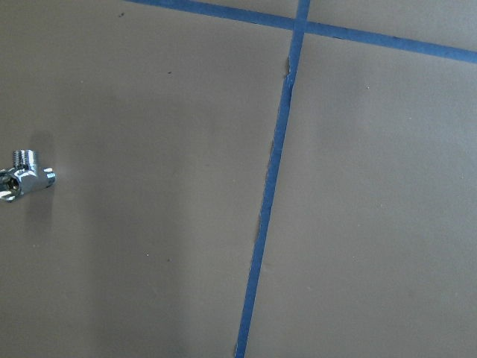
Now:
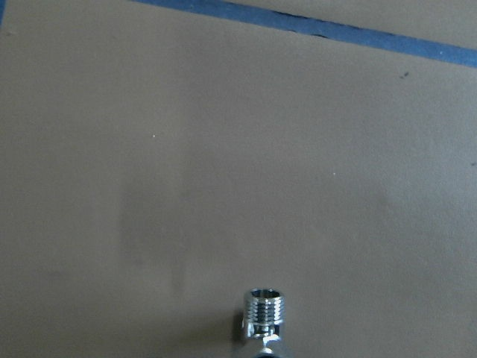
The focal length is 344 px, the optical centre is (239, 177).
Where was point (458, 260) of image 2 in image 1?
[163, 134]
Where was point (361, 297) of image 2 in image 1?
[104, 158]
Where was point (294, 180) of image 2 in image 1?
[56, 86]
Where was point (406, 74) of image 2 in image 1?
[122, 14]
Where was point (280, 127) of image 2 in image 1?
[45, 51]
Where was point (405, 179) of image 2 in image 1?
[126, 83]
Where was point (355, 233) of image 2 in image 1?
[97, 118]
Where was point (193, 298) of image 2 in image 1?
[0, 162]
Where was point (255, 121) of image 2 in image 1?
[28, 48]
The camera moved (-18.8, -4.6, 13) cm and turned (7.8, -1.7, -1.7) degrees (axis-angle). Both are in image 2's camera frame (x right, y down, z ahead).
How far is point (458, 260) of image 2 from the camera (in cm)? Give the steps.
Same point in image 1: (163, 134)
Lens distortion: small
Without the rotation = (163, 134) rotated by (-7.8, 1.7, 1.7) degrees = (175, 179)
Shift in x = 175 − 458 = -283 px
Pixels from centre = 175 − 239 = -64 px
Depth = (focal length × move right − pixels from centre × move ahead) ÷ shift = (344 × (-18.8) − (-64) × 13) ÷ (-283) = (-6467.2 − (-832)) ÷ (-283) = -5635.2 ÷ (-283) = 19.9 cm
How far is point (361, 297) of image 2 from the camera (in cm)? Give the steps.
Same point in image 1: (104, 158)
Lens distortion: small
Without the rotation = (104, 158) rotated by (-7.8, 1.7, 1.7) degrees = (115, 201)
Shift in x = 115 − 361 = -246 px
Pixels from centre = 115 − 239 = -124 px
Depth = (focal length × move right − pixels from centre × move ahead) ÷ shift = (344 × (-18.8) − (-124) × 13) ÷ (-246) = (-6467.2 − (-1612)) ÷ (-246) = -4855.2 ÷ (-246) = 19.7 cm
